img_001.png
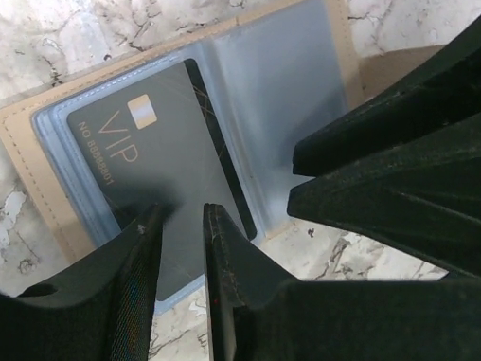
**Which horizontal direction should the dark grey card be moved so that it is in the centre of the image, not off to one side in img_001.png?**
right

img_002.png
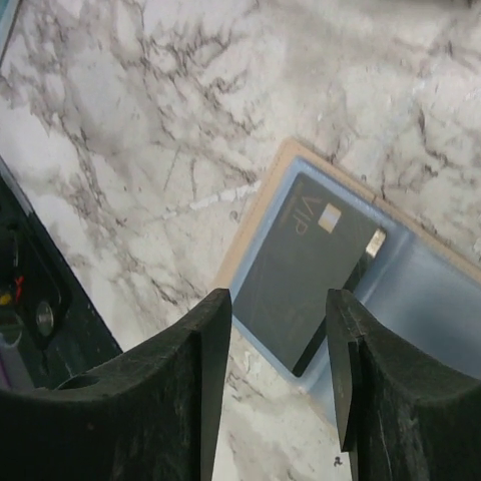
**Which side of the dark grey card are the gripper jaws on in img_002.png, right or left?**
left

